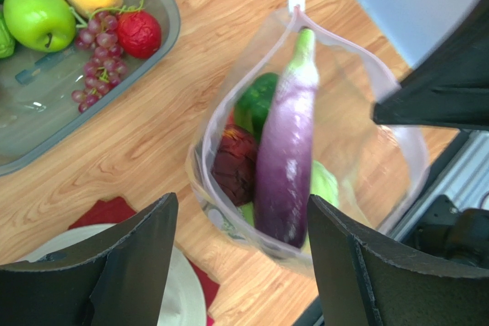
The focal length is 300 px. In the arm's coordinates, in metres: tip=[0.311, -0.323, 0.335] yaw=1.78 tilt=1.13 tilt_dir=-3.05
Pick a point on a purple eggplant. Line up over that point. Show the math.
Purple eggplant: pixel (283, 159)
Spot straight below the gripper: (193, 224)
Error right in the picture: about 0.036 m
Error up in the picture: about 0.033 m
Picture right, in the arm's axes = (cos(yaw), sin(yaw)) = (cos(1.78), sin(1.78)) = (-0.208, 0.978)
Picture up, in the arm's axes = (-sin(yaw), cos(yaw)) = (-0.978, -0.208)
Move = error right * picture right + error up * picture up = 0.036 * (-0.208, 0.978) + 0.033 * (-0.978, -0.208) = (-0.040, 0.028) m
Target = tip + move = (0.311, -0.323) + (-0.040, 0.028) = (0.271, -0.295) m
Length of the move = sqrt((-0.040)^2 + 0.028^2) = 0.049 m
Lined up to begin with (within 0.02 m)? 0.049 >= 0.02, so no
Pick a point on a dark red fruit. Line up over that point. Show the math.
Dark red fruit: pixel (139, 27)
Spot straight below the gripper: (193, 224)
Error right in the picture: about -0.096 m
Error up in the picture: about 0.268 m
Picture right, in the arm's axes = (cos(yaw), sin(yaw)) = (cos(1.78), sin(1.78)) = (-0.208, 0.978)
Picture up, in the arm's axes = (-sin(yaw), cos(yaw)) = (-0.978, -0.208)
Move = error right * picture right + error up * picture up = -0.096 * (-0.208, 0.978) + 0.268 * (-0.978, -0.208) = (-0.242, -0.150) m
Target = tip + move = (0.311, -0.323) + (-0.242, -0.150) = (0.069, -0.473) m
Length of the move = sqrt((-0.242)^2 + (-0.150)^2) = 0.285 m
Lined up to begin with (within 0.02 m)? 0.285 >= 0.02, so no
